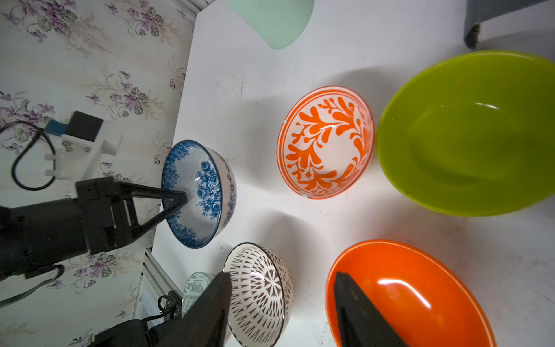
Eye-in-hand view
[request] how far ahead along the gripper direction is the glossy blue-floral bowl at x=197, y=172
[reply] approximately 0.177 metres
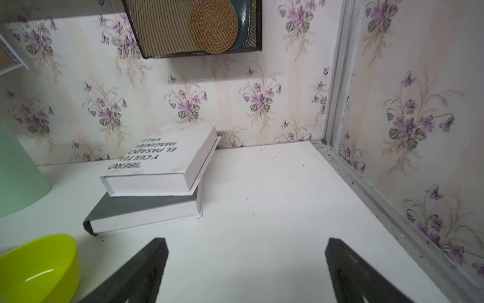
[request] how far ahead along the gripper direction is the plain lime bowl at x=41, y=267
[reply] approximately 0.066 metres
